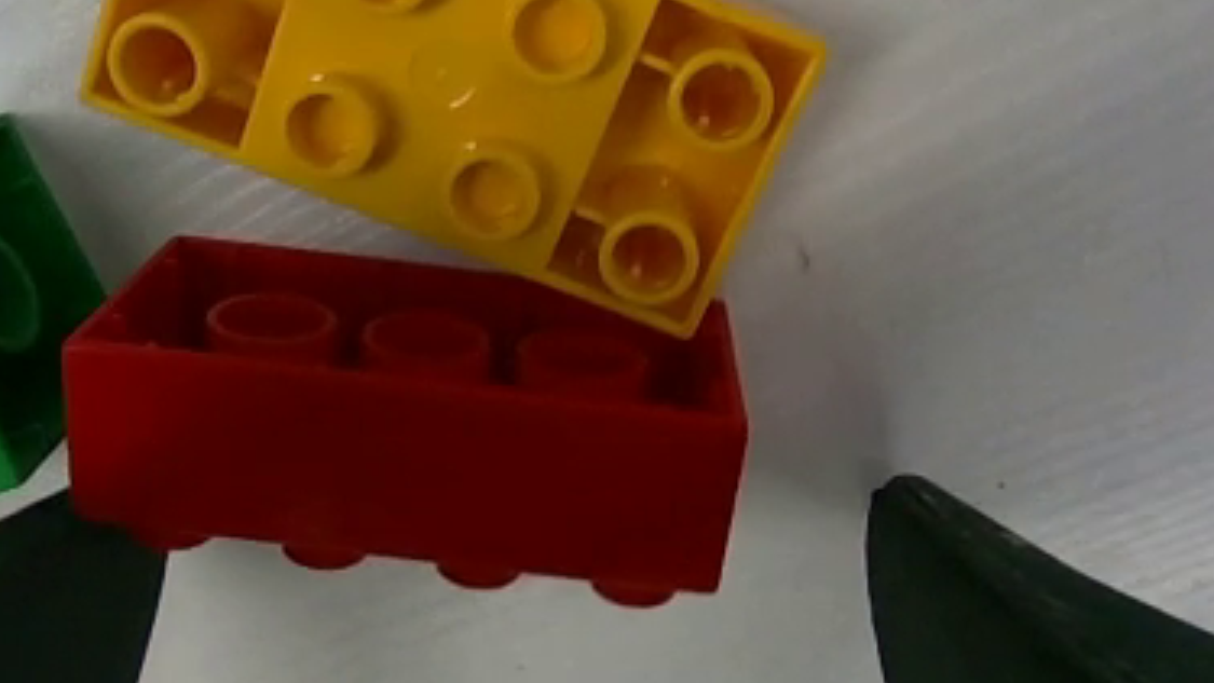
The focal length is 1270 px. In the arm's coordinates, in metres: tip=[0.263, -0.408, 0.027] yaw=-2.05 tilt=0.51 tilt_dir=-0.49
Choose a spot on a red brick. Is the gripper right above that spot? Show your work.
Red brick: pixel (409, 412)
Going straight down, the gripper lands at: (506, 497)
Gap right in the image ≈ -0.008 m
Gap up in the image ≈ 0.023 m
Image right, in the arm's axes = (cos(yaw), sin(yaw)) = (cos(-2.05), sin(-2.05)) = (-0.461, -0.887)
Image up, in the arm's axes = (-sin(yaw), cos(yaw)) = (0.887, -0.461)
Move = gap right · image right + gap up · image up = -0.008 · (-0.461, -0.887) + 0.023 · (0.887, -0.461) = (0.024, -0.004) m
Goal = tip + move = (0.263, -0.408) + (0.024, -0.004) = (0.287, -0.412) m
Length of the move = √(0.024² + (-0.004)²) = 0.024 m
Lined up (within 0.02 m)? 0.024 ≥ 0.02, so no
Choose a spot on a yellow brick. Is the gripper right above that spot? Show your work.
Yellow brick: pixel (454, 43)
Going straight down, the gripper lands at: (506, 497)
Gap right in the image ≈ -0.004 m
Gap up in the image ≈ 0.055 m
Image right, in the arm's axes = (cos(yaw), sin(yaw)) = (cos(-2.05), sin(-2.05)) = (-0.461, -0.887)
Image up, in the arm's axes = (-sin(yaw), cos(yaw)) = (0.887, -0.461)
Move = gap right · image right + gap up · image up = -0.004 · (-0.461, -0.887) + 0.055 · (0.887, -0.461) = (0.051, -0.022) m
Goal = tip + move = (0.263, -0.408) + (0.051, -0.022) = (0.314, -0.430) m
Length of the move = √(0.051² + (-0.022)²) = 0.056 m
Lined up (within 0.02 m)? 0.056 ≥ 0.02, so no
